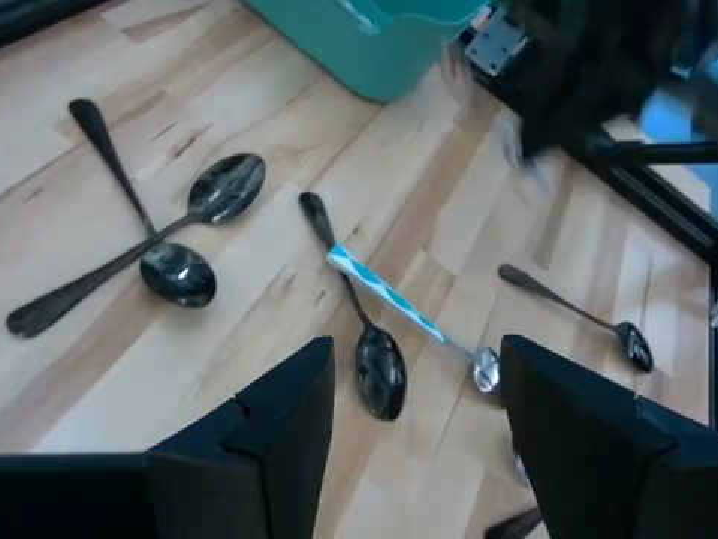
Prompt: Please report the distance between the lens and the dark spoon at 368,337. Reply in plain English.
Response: In this image, the depth of the dark spoon at 368,337 is roughly 14.4 inches.

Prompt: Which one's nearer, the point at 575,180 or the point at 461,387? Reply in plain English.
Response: Between the point at 461,387 and the point at 575,180, the nearer to the camera turns out to be the point at 461,387.

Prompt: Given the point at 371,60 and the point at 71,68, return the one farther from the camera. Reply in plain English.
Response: Comparing how far the point at 371,60 and the point at 71,68 are from the camera, the farther is the point at 371,60.

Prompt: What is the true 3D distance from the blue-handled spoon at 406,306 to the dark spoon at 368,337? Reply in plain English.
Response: The dark spoon at 368,337 lies at a distance from the blue-handled spoon at 406,306 of about 1.9 inches.

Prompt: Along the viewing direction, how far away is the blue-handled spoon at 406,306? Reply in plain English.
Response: Seen from the camera, the blue-handled spoon at 406,306 lies at a depth of 15.5 inches.

